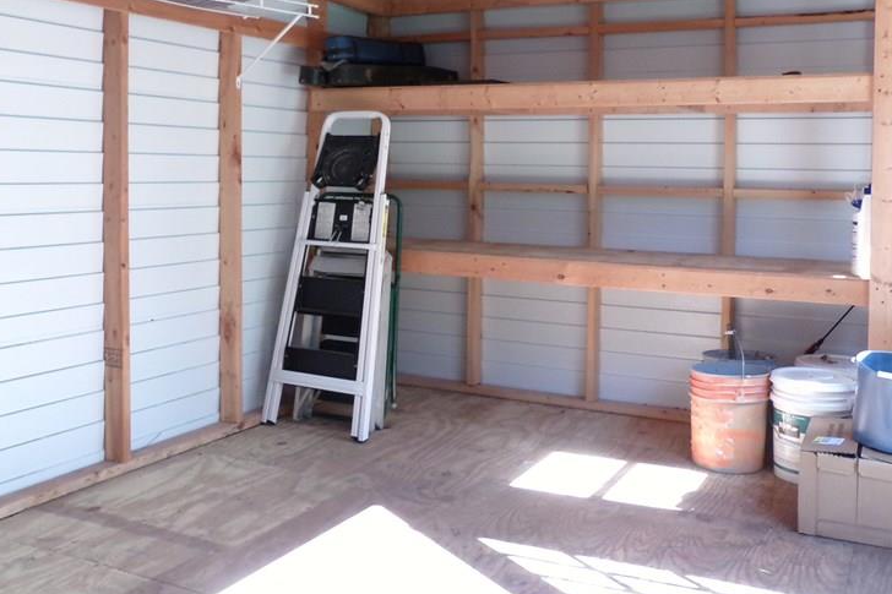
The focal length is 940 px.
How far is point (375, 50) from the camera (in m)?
4.173
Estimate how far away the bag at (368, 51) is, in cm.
423.4
